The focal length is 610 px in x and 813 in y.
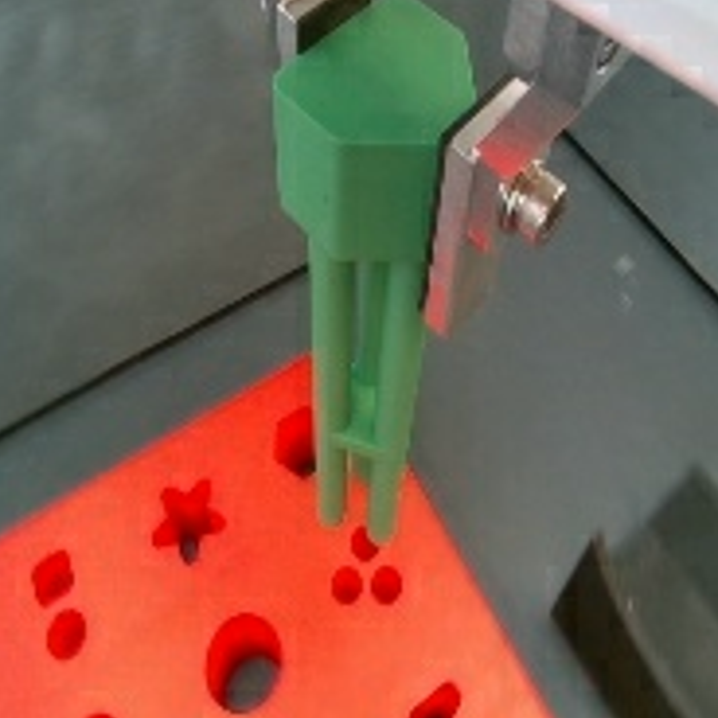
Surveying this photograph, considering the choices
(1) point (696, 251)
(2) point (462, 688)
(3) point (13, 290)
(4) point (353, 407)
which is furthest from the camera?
(1) point (696, 251)

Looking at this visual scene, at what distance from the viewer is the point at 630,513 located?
0.385 meters

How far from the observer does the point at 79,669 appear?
0.933 ft

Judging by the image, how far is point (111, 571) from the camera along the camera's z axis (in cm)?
30.6

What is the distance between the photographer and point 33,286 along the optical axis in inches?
15.43

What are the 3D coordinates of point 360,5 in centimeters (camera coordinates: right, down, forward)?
(0.0, -5.8, 13.2)

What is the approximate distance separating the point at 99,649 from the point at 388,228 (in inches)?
9.59

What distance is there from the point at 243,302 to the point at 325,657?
0.227 metres

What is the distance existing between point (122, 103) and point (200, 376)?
147mm

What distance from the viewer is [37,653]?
0.941ft

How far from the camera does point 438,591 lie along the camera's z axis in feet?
1.008

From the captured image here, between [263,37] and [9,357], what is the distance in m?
0.239

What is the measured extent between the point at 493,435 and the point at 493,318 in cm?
7.7

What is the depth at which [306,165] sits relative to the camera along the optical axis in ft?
0.402

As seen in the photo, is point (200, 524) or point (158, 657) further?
point (200, 524)

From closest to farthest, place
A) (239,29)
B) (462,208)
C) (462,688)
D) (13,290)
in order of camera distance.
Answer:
1. (462,208)
2. (462,688)
3. (13,290)
4. (239,29)

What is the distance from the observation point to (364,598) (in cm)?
30.4

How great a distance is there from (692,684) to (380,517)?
0.755 feet

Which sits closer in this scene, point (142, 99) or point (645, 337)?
point (142, 99)

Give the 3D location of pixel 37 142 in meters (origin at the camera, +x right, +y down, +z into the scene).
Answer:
(-0.207, -0.104, 0.384)

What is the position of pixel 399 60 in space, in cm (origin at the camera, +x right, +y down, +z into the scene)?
(0.8, -4.6, 12.5)

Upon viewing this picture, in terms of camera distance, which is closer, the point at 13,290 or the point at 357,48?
the point at 357,48

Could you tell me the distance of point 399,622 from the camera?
0.982ft
